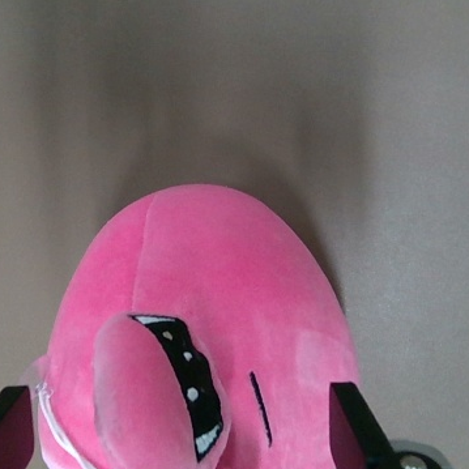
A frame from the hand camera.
tool-frame move to the plush located at (199, 311) (m):
right 0.005, up 0.014 and forward 0.041
